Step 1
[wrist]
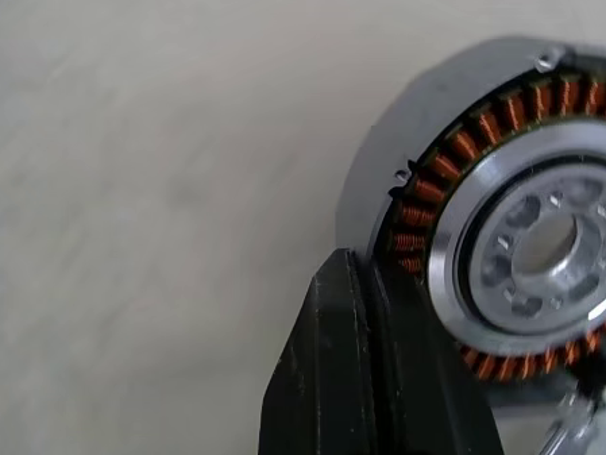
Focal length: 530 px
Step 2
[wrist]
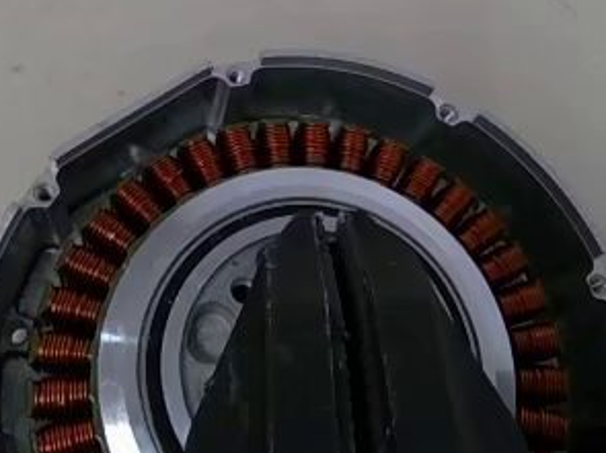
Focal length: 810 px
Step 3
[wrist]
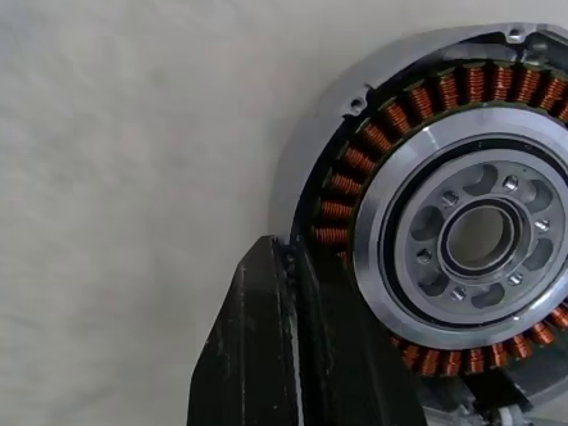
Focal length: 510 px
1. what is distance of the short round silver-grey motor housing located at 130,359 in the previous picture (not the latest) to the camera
about 0.101 meters
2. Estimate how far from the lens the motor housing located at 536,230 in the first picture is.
about 0.099 meters
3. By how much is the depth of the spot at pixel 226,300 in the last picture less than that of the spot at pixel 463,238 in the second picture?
0.036 meters
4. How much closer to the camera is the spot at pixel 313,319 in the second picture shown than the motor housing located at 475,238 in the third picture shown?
0.039 meters
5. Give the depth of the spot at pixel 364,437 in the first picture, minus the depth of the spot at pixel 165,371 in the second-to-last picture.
-0.043 meters
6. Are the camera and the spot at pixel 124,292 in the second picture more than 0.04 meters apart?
yes
